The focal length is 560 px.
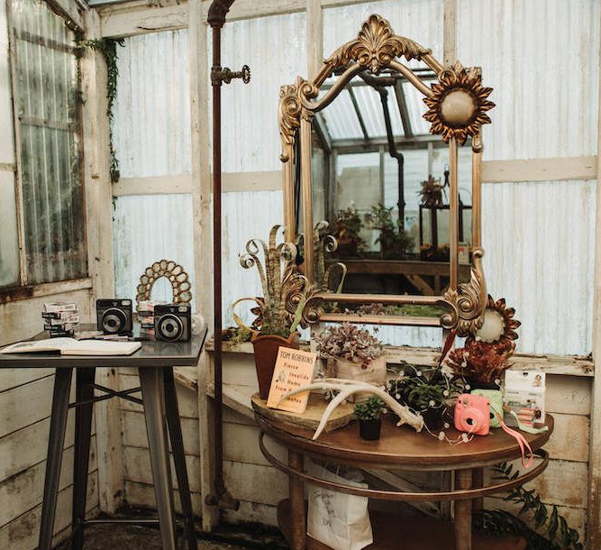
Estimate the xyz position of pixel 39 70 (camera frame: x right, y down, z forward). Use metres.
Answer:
(-1.17, -0.91, 2.47)

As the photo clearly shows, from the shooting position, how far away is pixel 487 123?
2.10 metres

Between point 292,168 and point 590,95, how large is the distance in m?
1.17

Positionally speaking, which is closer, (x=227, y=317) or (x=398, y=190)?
(x=398, y=190)

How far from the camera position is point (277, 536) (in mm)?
2592

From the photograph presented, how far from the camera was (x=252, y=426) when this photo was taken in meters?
2.64

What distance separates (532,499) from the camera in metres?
2.11

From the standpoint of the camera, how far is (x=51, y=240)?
257 cm

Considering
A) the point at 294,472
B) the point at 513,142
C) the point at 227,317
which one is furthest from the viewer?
the point at 227,317

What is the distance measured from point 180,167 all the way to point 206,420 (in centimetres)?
122

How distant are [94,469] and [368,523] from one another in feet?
5.17

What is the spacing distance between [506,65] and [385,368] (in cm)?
126

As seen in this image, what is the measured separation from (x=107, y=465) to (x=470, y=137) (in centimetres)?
232

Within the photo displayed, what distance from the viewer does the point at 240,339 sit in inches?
92.0

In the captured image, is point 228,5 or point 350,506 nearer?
point 350,506

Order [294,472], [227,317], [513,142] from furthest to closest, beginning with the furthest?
[227,317] → [513,142] → [294,472]

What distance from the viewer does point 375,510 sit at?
2218 millimetres

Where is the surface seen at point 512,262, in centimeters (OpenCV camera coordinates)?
(84, -5, 220)

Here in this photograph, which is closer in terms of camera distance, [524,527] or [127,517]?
[524,527]

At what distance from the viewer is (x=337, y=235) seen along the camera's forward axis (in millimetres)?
2245

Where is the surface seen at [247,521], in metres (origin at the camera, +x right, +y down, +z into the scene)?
(-0.26, 1.19, 2.69)

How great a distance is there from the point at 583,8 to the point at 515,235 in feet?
2.86

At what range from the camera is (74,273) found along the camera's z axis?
8.90 feet
